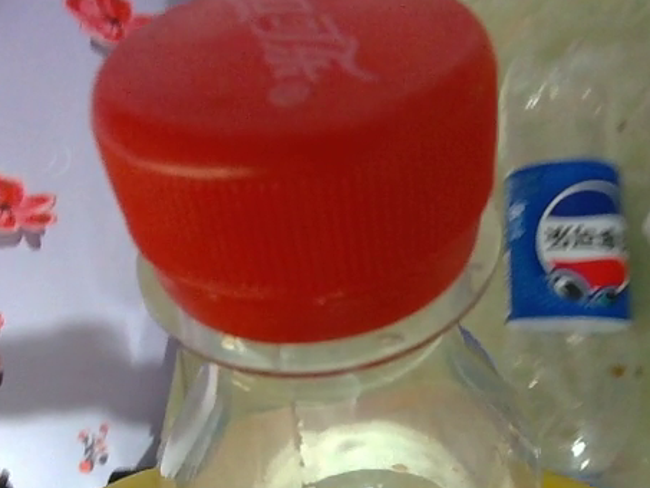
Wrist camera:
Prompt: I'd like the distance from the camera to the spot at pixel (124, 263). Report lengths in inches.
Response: 30.2 in

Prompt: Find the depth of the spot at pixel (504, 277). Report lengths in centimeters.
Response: 34.5 cm

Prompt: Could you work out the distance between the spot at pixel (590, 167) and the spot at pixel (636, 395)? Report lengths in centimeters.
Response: 11.5 cm

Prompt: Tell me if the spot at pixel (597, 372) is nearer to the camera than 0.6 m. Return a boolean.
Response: true

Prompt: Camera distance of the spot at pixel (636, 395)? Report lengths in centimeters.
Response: 26.9 cm

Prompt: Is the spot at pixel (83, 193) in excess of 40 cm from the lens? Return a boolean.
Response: true

